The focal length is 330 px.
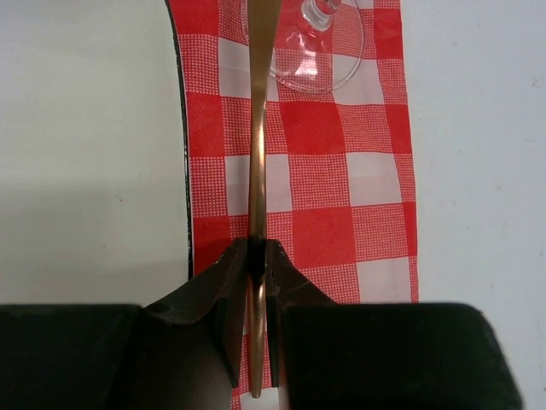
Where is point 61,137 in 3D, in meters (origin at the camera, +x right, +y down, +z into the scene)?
(-0.079, -0.027, 0.123)

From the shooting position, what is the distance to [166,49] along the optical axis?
0.129 m

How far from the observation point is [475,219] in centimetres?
24.0

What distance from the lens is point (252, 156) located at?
0.501ft

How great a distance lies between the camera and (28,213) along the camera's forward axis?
0.395 ft

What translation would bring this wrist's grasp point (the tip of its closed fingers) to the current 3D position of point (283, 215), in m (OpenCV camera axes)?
(0.010, -0.013, 0.016)

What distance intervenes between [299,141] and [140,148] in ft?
0.250

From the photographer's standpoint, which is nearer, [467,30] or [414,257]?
[414,257]

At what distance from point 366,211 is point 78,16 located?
151mm

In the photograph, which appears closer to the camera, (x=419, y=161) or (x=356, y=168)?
(x=356, y=168)

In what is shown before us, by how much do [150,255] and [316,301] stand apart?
7.9 cm

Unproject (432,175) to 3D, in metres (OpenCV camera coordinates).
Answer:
(0.105, -0.023, 0.223)

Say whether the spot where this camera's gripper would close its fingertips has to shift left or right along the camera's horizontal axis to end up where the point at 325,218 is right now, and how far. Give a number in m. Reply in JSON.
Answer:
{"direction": "right", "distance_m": 0.032}

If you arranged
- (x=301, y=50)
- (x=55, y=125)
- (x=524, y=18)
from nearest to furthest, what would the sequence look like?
(x=55, y=125) → (x=301, y=50) → (x=524, y=18)

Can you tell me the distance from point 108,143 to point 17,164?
0.031 meters

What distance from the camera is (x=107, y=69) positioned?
0.409 feet

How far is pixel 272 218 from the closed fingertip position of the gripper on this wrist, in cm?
1.9

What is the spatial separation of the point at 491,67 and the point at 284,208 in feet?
0.659

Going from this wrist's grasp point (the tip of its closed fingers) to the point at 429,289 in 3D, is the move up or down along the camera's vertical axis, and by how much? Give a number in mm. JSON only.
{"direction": "down", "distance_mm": 38}

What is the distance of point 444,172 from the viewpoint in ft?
0.747

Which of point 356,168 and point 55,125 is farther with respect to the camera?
point 356,168

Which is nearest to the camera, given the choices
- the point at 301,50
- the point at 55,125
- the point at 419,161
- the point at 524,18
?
the point at 55,125

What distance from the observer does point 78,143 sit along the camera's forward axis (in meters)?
0.124

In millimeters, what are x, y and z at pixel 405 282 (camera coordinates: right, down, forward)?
(71, 39, 181)

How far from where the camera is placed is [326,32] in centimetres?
17.4

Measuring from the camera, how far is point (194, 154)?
15.1cm

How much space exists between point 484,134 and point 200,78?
8.14 inches
